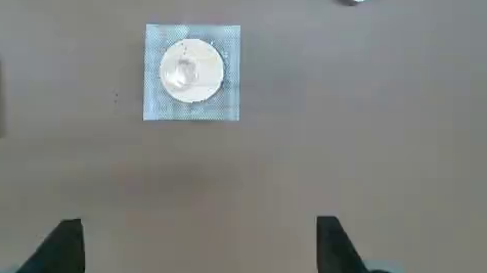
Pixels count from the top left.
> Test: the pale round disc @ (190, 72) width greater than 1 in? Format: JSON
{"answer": true}
